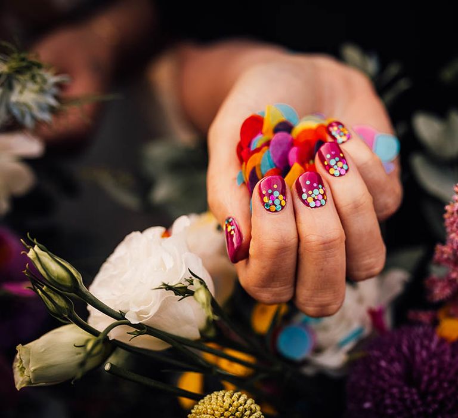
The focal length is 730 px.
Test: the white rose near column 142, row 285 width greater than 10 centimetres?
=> No.
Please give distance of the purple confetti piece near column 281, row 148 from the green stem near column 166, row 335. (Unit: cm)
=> Roughly 8.1 centimetres.
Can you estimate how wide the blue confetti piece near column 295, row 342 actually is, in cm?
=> Roughly 1.5 centimetres.
